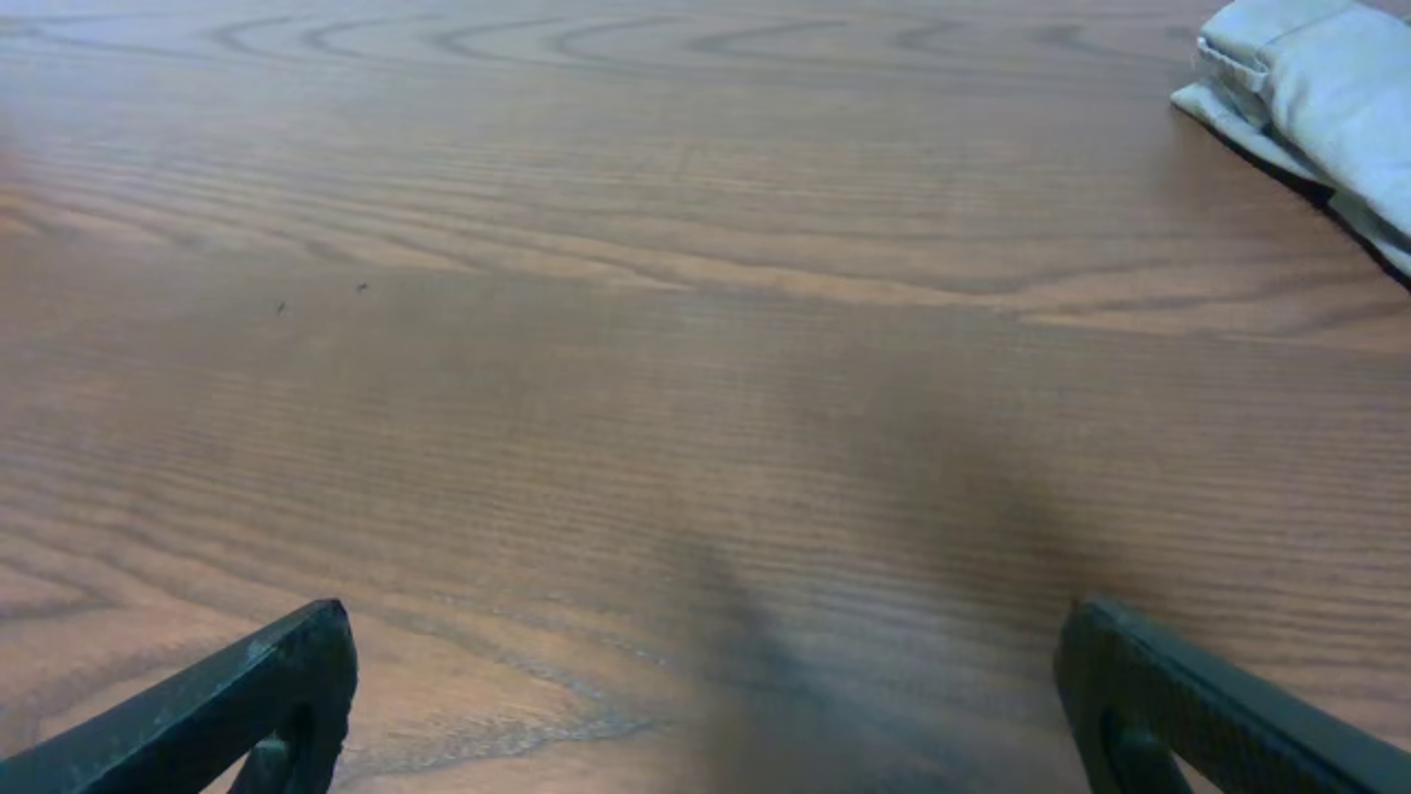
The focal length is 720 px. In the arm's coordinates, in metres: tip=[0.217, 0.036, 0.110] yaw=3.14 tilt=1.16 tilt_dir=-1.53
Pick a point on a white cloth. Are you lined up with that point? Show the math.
White cloth: at (1301, 91)
Where the gripper would land if lowered straight down: below the picture
Gap right in the picture ≈ 0.262 m
Gap up in the picture ≈ 0.277 m
Picture right, in the arm's axes = (cos(yaw), sin(yaw)) = (cos(3.14), sin(3.14)) = (-1.000, 0.002)
Picture up, in the arm's axes = (-sin(yaw), cos(yaw)) = (-0.002, -1.000)
Move = gap right * picture right + gap up * picture up = 0.262 * (-1.000, 0.002) + 0.277 * (-0.002, -1.000) = (-0.263, -0.276) m
New position = tip + move = (0.217, 0.036) + (-0.263, -0.276) = (-0.046, -0.240) m
Length of the move = sqrt((-0.263)^2 + (-0.276)^2) = 0.381 m
Lined up (within 0.02 m)? 0.381 >= 0.02, so no
